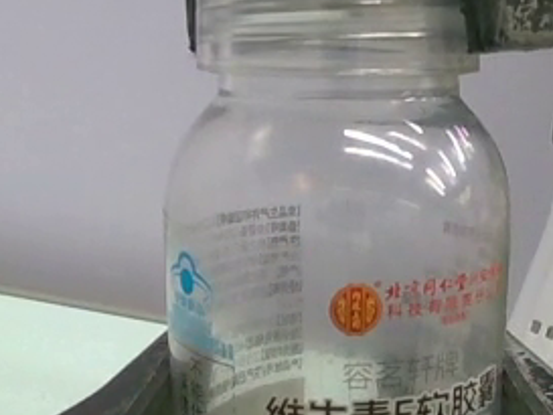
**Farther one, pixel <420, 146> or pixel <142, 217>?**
pixel <142, 217>

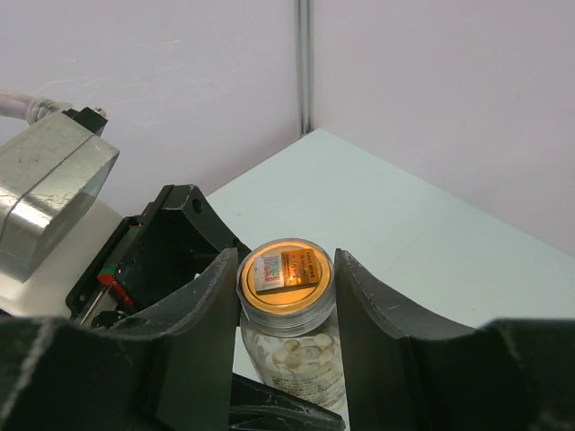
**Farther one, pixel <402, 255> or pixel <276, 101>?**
pixel <276, 101>

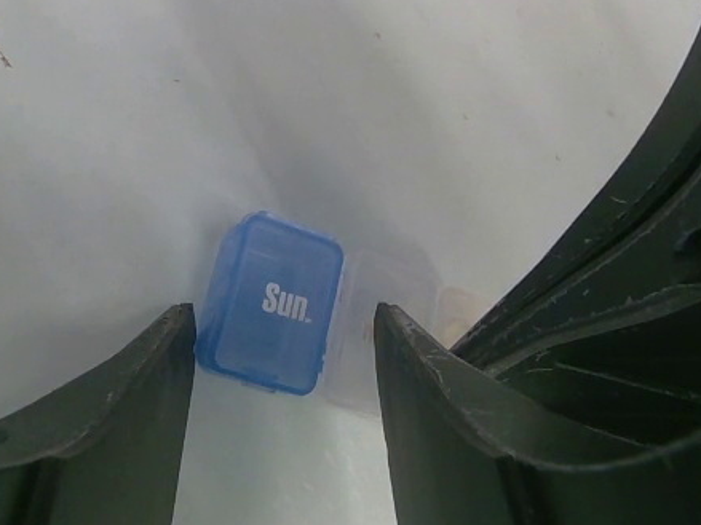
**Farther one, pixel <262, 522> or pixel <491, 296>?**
pixel <491, 296>

